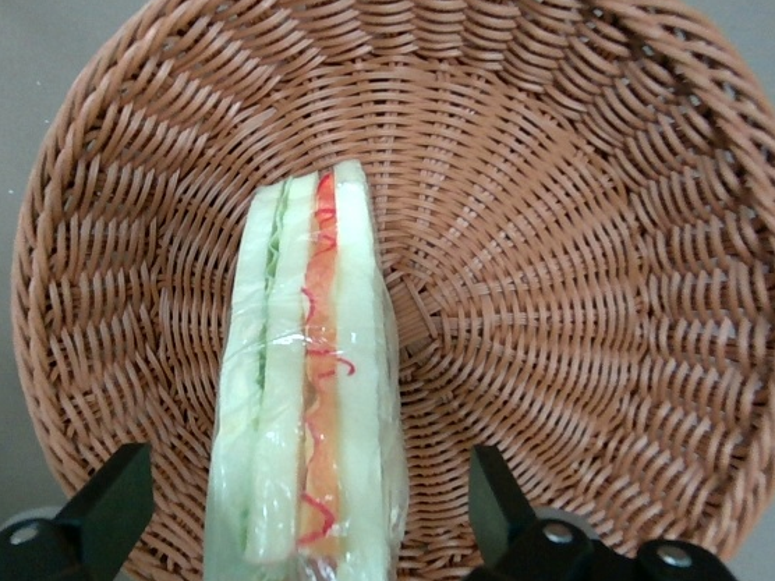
1. By how much should the gripper move forward to bring its tips level with the reddish-brown wicker basket seen at (574, 245)?
[A] 0.048 m [B] 0.072 m [C] 0.164 m [D] 0.109 m
[B]
2. relative position of the sandwich seen at (308, 399) wrt fingertips in gripper coords
0.001 m to the left, then 0.019 m up, then 0.005 m back
3. which direction should the robot hand go, and how much, to face the reddish-brown wicker basket seen at (574, 245) straight on
[A] 0.105 m to the right, then 0.056 m up [B] 0.105 m to the left, then 0.056 m up [C] 0.105 m to the right, then 0.056 m down [D] 0.105 m to the left, then 0.056 m down
[A]
